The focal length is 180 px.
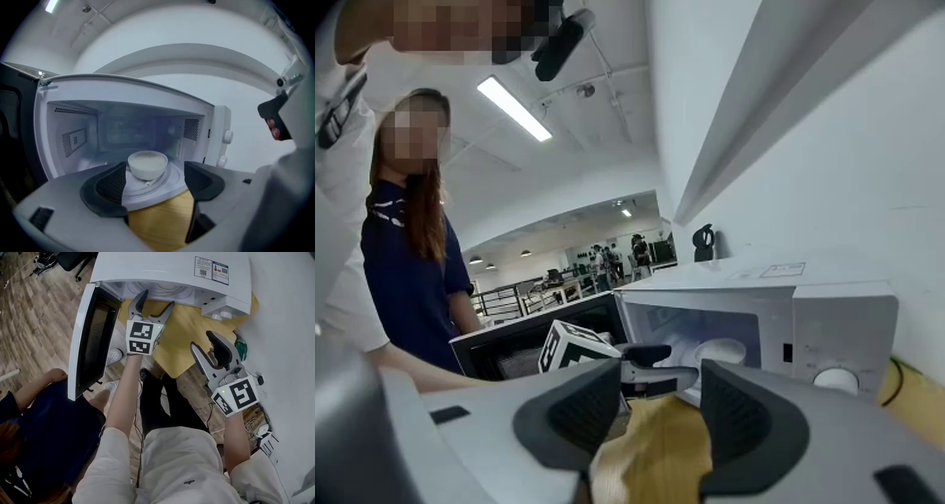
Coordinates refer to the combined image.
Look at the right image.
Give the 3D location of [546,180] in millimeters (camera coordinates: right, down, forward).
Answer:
(-1716, -1486, 3616)

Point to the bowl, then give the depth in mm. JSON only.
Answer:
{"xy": [721, 352], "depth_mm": 287}

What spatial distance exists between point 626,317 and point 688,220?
224.0cm

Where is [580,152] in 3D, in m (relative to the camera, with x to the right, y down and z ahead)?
(-1.038, -2.006, 3.510)

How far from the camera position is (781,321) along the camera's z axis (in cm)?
13.2

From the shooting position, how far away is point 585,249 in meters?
5.027

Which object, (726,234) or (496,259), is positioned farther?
(496,259)

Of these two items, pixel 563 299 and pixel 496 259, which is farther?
pixel 496 259

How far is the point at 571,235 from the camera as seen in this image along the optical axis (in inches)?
200.44

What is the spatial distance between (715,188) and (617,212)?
391.5cm

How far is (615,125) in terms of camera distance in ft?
9.668

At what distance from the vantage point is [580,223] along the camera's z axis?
505.8cm

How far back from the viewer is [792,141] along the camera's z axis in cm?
37.9

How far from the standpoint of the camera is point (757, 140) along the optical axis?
0.554 meters

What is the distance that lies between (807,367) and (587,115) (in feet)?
11.233

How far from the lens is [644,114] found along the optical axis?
255.7cm

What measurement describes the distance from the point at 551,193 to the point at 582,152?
3.310ft

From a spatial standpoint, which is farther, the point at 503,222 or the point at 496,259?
the point at 496,259
